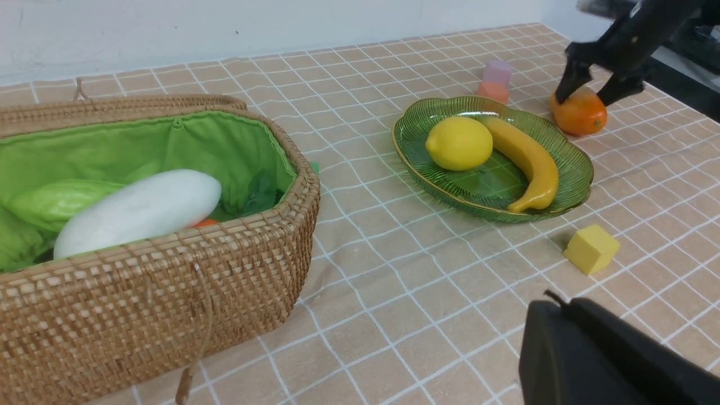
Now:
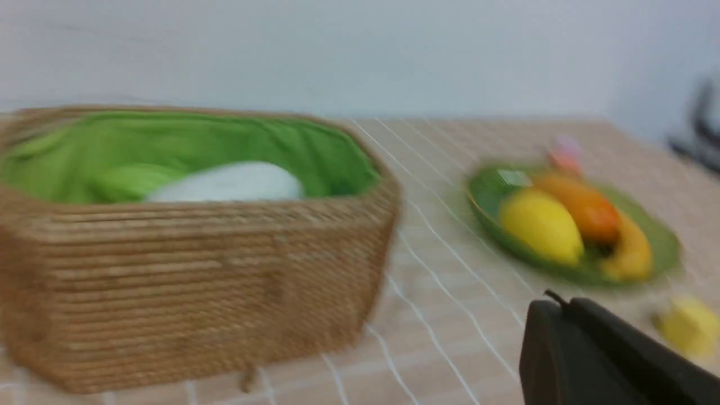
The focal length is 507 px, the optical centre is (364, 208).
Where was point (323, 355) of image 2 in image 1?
[257, 337]
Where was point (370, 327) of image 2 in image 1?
[301, 300]
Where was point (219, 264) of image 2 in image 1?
[141, 298]
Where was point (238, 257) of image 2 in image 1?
[159, 288]
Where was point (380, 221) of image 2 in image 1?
[296, 226]
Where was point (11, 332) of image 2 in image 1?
out of view
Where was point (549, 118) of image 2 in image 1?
[484, 26]
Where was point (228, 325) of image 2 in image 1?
[164, 338]
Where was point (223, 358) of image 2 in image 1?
[166, 361]
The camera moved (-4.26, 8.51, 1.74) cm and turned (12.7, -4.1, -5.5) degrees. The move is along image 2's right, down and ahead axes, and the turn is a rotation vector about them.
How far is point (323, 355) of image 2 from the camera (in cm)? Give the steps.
Same point in image 1: (257, 337)
Lens distortion: small
Corrected for the turn = (257, 337) rotated by (-12.7, 4.1, 5.5) degrees = (269, 453)
Parallax in y = 453 − 355 = 98 px
Pixels from centre = 453 − 208 = 245 px
Depth = (focal length × move down − pixels from centre × move ahead) / parallax = (507 × 8.51 − 245 × 1.74) / 98 = (4314.57 − 426.3) / 98 = 3888.27 / 98 = 39.7 cm
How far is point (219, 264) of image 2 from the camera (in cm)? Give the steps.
Same point in image 1: (141, 298)
Lens distortion: small
Corrected for the turn = (141, 298) rotated by (-12.7, 4.1, 5.5) degrees = (158, 394)
Parallax in y = 394 − 264 = 130 px
Pixels from centre = 394 − 208 = 186 px
Depth = (focal length × move down − pixels from centre × move ahead) / parallax = (507 × 8.51 − 186 × 1.74) / 130 = (4314.57 − 323.64) / 130 = 3990.93 / 130 = 30.7 cm
